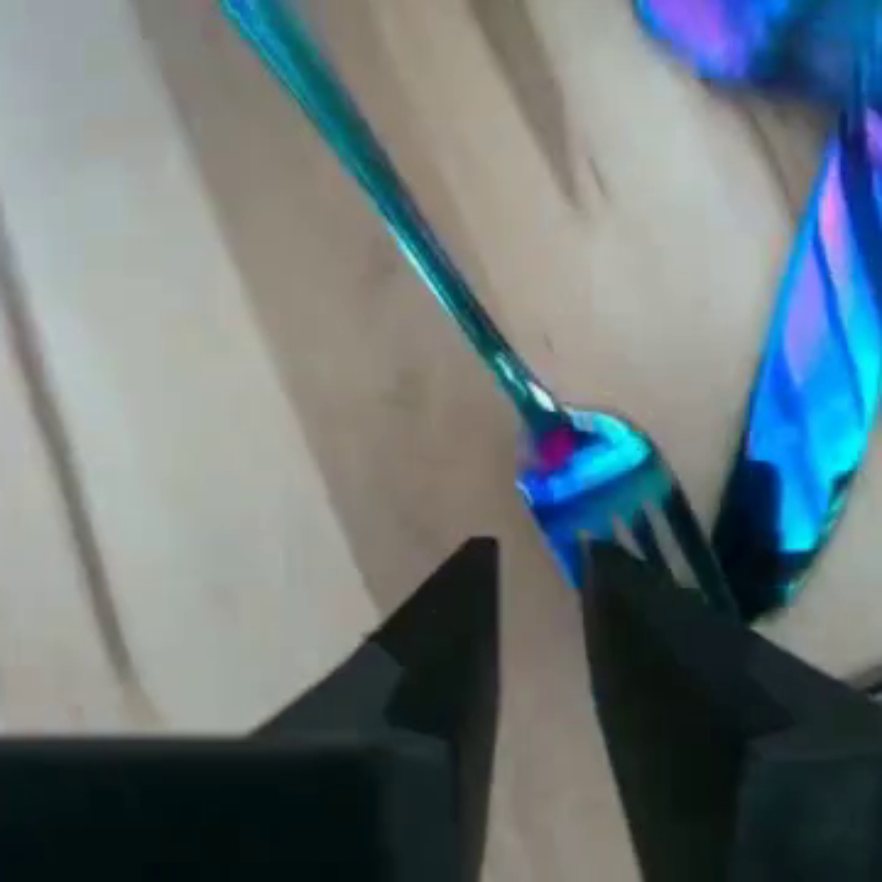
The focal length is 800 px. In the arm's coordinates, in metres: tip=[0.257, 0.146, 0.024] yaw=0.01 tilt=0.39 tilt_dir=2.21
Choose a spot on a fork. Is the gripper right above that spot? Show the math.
Fork: pixel (603, 493)
Spot straight below the gripper: (574, 537)
Gap right in the picture ≈ 0.005 m
Gap up in the picture ≈ 0.008 m
Picture right, in the arm's axes = (cos(yaw), sin(yaw)) = (cos(0.01), sin(0.01)) = (1.000, 0.010)
Picture up, in the arm's axes = (-sin(yaw), cos(yaw)) = (-0.010, 1.000)
Move = gap right * picture right + gap up * picture up = 0.005 * (1.000, 0.010) + 0.008 * (-0.010, 1.000) = (0.005, 0.008) m
Goal = tip + move = (0.257, 0.146) + (0.005, 0.008) = (0.262, 0.154) m
Distance to move = sqrt(0.005^2 + 0.008^2) = 0.009 m
Lined up (within 0.02 m)? 0.009 < 0.02, so yes
